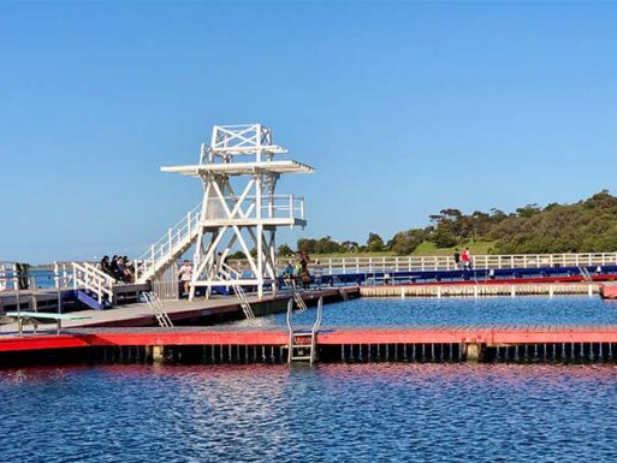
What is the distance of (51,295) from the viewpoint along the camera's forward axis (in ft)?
121

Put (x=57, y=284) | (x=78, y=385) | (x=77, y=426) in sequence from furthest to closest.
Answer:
(x=57, y=284) → (x=78, y=385) → (x=77, y=426)

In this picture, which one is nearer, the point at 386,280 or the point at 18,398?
the point at 18,398

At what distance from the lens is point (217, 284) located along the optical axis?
4559 centimetres

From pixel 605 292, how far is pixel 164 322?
89.7 feet

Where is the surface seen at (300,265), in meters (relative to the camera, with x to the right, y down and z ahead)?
(-0.46, 1.82, 59.17)

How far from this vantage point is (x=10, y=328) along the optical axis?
29.7m

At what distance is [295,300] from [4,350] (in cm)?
2371

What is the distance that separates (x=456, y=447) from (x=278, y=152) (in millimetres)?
28821

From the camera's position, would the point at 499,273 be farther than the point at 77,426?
Yes

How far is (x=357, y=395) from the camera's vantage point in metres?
22.1

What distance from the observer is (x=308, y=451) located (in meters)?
17.0

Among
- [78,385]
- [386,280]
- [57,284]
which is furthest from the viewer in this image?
[386,280]

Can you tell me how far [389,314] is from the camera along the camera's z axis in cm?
4633

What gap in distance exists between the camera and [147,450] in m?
17.2

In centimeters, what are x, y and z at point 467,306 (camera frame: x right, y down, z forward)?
(749, 352, 5212)

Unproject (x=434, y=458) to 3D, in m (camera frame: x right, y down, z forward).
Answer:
(1.87, 3.37, 16.35)

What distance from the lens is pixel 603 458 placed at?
53.3 ft

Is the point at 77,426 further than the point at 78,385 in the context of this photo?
No

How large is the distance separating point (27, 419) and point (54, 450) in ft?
8.93

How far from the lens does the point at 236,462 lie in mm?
16379

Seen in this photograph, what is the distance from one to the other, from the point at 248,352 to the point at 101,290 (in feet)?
40.5

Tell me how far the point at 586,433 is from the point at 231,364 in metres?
11.7
